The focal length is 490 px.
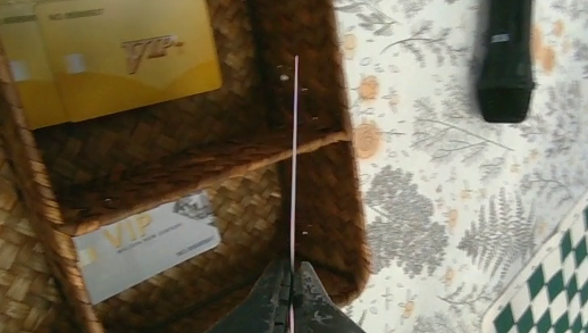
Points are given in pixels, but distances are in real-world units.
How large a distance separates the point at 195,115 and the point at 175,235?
0.235 feet

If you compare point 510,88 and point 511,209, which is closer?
point 510,88

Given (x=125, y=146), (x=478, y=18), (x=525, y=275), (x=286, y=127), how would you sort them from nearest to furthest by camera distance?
(x=125, y=146), (x=286, y=127), (x=478, y=18), (x=525, y=275)

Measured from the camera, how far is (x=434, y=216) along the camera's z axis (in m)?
0.443

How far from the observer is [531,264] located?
0.567 metres

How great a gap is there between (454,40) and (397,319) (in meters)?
0.251

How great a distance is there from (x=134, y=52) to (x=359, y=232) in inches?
6.01

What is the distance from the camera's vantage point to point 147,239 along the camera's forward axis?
272 mm

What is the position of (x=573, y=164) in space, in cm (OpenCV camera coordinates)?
(34.7, -0.2, 60.1)

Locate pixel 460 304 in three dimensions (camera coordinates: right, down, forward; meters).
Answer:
(0.170, 0.140, 0.486)

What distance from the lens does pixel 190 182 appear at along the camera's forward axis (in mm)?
218

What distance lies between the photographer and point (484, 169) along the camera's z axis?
0.484 metres

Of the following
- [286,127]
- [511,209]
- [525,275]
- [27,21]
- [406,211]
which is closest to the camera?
[27,21]

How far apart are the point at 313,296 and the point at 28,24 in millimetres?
190

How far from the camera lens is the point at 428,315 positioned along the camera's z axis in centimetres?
45.6

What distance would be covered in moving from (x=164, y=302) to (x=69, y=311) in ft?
0.175

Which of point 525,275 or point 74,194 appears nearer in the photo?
point 74,194

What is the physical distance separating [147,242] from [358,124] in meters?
0.181

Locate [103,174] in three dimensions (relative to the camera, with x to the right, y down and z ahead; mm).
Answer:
(-101, 5, 261)

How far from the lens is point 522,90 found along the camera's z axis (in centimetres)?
42.1

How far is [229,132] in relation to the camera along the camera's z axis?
30.6cm

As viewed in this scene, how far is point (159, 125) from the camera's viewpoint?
0.278 m
